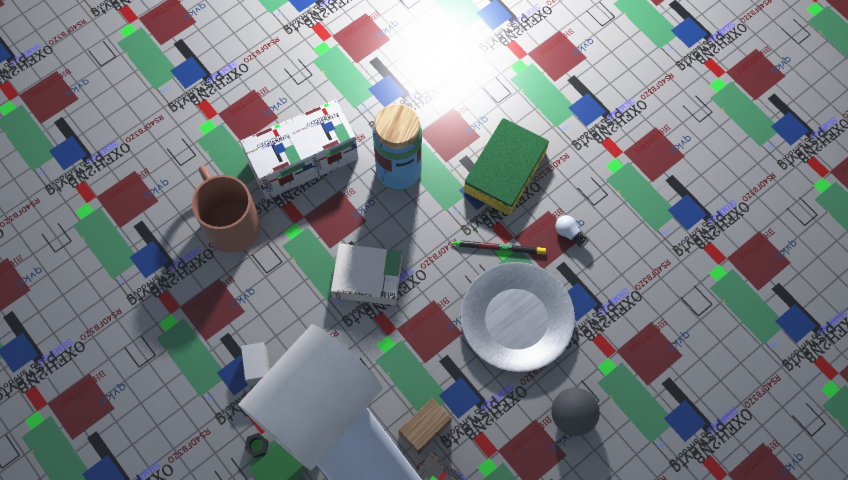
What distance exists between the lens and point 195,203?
1.272 metres

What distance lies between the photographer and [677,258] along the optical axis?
4.376 feet

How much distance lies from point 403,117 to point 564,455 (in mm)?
464

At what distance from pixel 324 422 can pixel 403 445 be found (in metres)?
0.617

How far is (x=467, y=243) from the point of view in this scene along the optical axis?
1330mm

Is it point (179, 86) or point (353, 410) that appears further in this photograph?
point (179, 86)

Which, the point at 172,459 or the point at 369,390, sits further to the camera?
the point at 172,459

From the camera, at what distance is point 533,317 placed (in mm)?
1300

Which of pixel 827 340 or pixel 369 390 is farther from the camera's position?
pixel 827 340

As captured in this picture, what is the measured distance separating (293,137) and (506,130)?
28.7cm

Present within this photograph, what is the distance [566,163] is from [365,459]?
78.1 centimetres

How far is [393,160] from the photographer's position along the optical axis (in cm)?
127.2

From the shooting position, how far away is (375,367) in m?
1.279

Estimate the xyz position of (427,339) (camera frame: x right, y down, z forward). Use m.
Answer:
(0.005, 0.128, 1.293)

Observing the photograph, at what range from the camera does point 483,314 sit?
1299mm

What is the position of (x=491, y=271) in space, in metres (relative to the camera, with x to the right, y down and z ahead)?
(0.088, 0.041, 1.307)

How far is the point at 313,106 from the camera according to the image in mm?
1411
